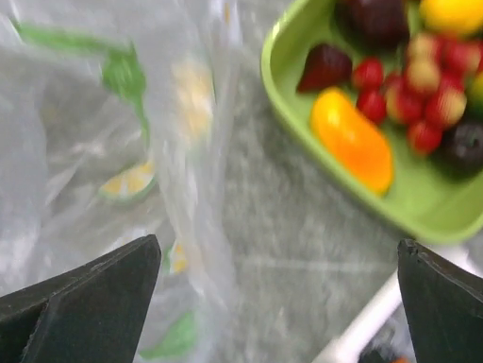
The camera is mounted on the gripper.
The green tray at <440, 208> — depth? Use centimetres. 45.8 cm
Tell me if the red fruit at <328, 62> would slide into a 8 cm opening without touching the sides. yes
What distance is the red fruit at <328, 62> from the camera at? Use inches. 16.5 in
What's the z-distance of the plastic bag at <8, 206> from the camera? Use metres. 0.362 m
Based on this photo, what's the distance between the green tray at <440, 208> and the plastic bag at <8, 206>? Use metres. 0.430 m
